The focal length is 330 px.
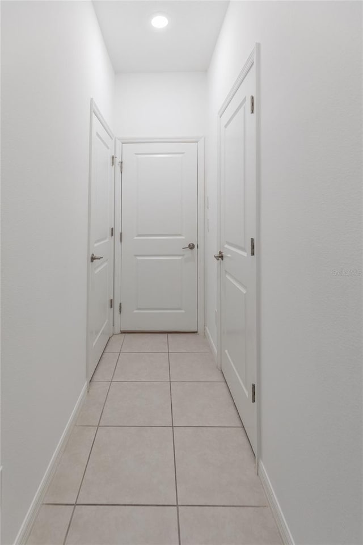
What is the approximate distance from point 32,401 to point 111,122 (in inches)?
110

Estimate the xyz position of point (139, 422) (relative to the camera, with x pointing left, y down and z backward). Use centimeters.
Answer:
(24, 88, -193)

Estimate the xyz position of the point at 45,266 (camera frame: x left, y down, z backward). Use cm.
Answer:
(60, -3, -144)

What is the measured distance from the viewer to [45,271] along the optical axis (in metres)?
1.45

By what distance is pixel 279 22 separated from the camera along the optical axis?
1.29 meters

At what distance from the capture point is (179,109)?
3434mm

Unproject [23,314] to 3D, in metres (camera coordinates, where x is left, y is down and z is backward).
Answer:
(0.58, 0.16, -1.22)

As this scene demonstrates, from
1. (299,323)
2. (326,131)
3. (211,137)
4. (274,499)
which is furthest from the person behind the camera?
(211,137)

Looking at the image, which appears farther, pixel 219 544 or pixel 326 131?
pixel 219 544

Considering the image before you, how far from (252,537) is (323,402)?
69 cm

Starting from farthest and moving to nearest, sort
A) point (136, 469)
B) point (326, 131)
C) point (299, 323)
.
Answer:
point (136, 469)
point (299, 323)
point (326, 131)

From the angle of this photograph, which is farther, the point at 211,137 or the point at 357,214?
the point at 211,137

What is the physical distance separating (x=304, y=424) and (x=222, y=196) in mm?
1830

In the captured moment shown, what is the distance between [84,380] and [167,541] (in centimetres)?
121

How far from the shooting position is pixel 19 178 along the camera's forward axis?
3.84 ft

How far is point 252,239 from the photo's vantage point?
1666mm

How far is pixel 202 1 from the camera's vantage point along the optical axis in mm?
2371

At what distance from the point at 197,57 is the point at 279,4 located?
2.12 meters

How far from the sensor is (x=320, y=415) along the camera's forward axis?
3.09 feet

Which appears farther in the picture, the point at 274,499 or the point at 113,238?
the point at 113,238

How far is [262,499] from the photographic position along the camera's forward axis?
139cm

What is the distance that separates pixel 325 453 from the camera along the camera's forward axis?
0.91m

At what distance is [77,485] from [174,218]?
2584 millimetres
